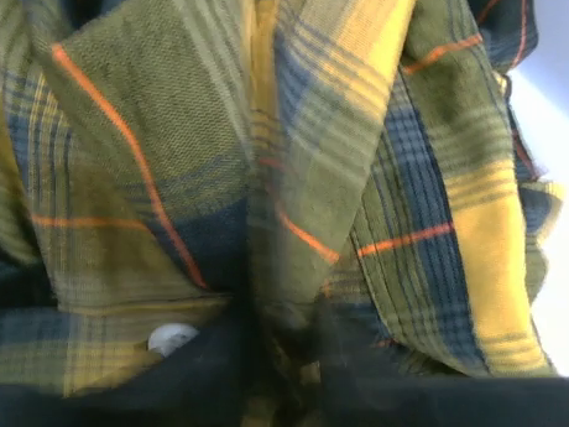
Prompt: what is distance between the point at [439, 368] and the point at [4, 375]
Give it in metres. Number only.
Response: 0.116

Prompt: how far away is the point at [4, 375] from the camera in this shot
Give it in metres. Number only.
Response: 0.130

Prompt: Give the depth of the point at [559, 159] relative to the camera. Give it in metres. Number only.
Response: 0.240

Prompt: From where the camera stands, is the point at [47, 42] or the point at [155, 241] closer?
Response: point at [47, 42]

